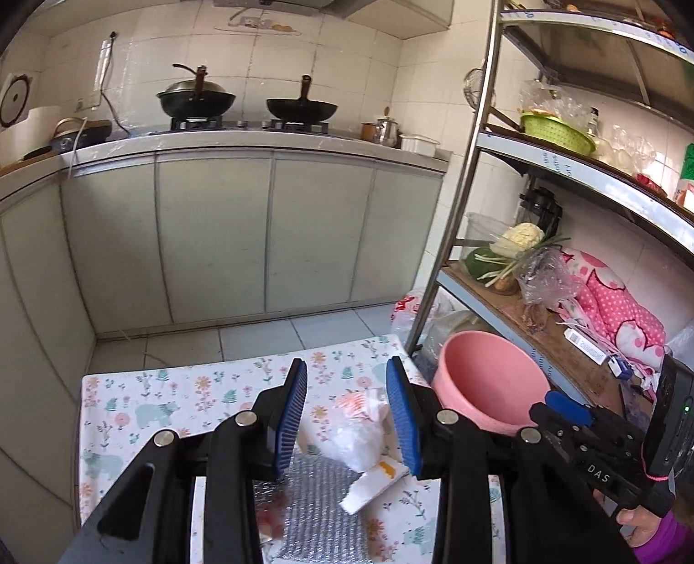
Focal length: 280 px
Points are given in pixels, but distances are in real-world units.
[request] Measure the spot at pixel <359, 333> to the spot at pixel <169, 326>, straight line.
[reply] That's roughly 0.829m.
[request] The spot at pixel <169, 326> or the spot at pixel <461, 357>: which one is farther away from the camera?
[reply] The more distant is the spot at pixel <169, 326>.
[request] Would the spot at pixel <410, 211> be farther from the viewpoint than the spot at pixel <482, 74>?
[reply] Yes
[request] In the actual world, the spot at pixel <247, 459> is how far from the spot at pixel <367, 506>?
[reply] Around 0.262m.
